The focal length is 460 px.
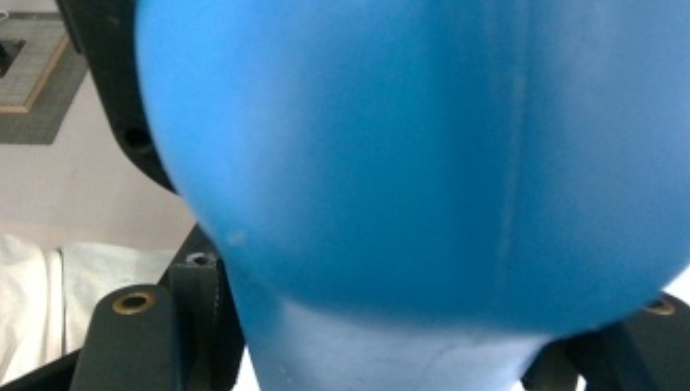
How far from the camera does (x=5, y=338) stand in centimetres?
36.2

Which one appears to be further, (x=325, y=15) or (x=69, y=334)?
(x=69, y=334)

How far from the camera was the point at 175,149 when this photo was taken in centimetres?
4.7

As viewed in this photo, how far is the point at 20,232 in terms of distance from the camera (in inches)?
41.18

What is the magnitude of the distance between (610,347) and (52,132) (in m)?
1.429

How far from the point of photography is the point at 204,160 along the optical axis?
45mm

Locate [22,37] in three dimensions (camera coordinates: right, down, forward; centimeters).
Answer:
(-101.3, -49.8, 138.5)

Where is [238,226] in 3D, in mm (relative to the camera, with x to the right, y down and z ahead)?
(-11, 3, 46)

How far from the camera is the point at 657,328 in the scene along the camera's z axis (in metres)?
0.068

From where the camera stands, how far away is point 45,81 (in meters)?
1.319

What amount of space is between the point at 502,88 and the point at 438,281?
1.9cm

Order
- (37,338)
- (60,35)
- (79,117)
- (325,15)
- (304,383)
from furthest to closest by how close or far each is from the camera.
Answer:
(60,35), (79,117), (37,338), (304,383), (325,15)

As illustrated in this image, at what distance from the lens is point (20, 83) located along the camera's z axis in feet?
4.137

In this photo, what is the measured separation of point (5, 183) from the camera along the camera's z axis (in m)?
1.115

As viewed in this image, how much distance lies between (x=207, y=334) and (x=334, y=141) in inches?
1.91

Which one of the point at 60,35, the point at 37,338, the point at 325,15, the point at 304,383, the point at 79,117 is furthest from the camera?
the point at 60,35

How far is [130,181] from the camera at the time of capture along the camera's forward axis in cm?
113.6

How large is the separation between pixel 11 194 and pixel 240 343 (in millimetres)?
1303

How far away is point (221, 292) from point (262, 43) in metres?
0.052

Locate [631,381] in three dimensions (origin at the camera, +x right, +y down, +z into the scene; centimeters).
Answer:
(3.7, 2.4, 6.1)

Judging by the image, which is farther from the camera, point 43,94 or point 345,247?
point 43,94

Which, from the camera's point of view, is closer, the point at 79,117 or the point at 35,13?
the point at 79,117
